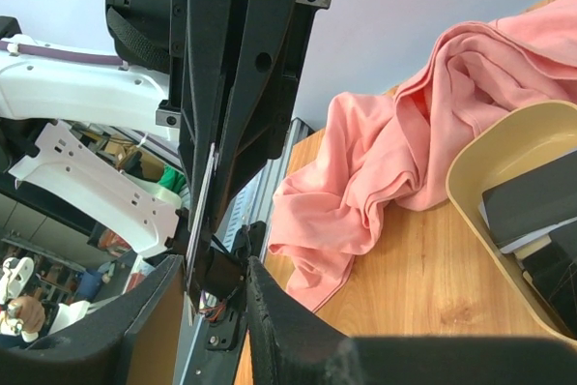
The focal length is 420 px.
L/R offset from the fingertips to the pink cloth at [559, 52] - 10.9 inches right
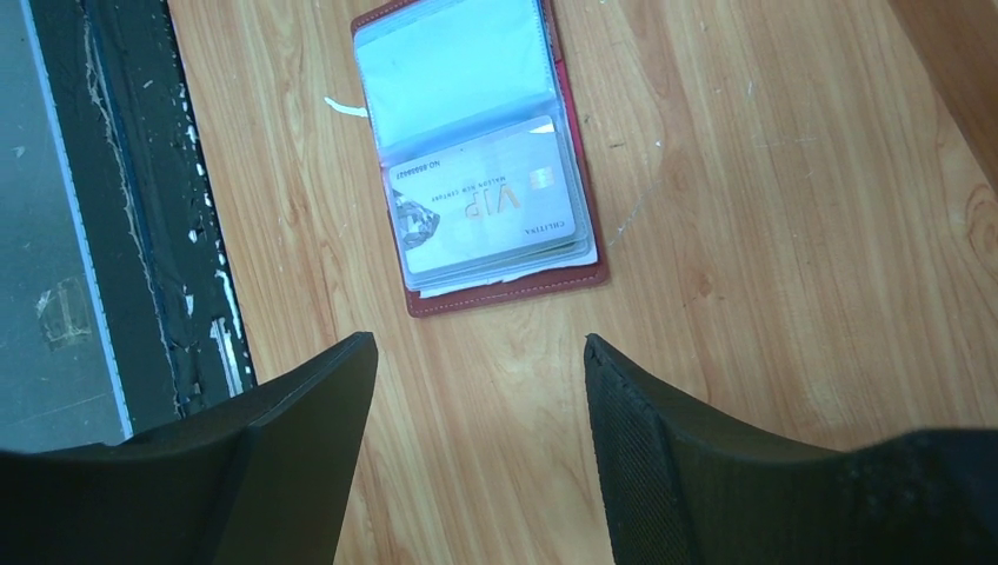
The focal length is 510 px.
L/R offset from the fingertips to the thin white strip at [78, 223] - 11.4 inches left
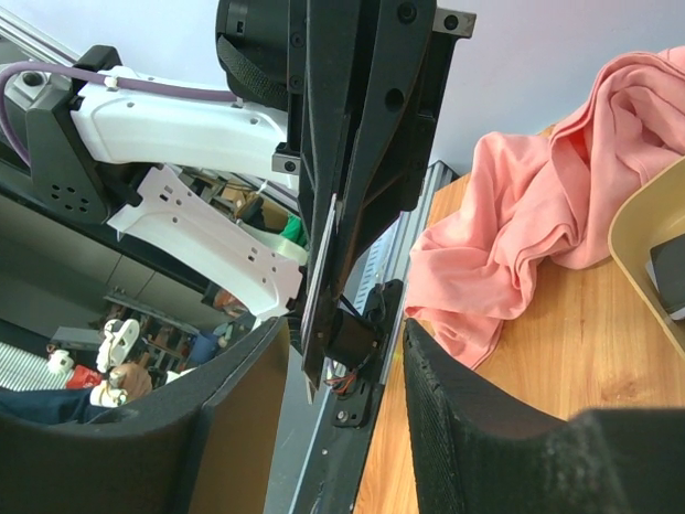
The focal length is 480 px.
L/R offset from the fingertips to the pink cloth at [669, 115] - 9.1 inches right
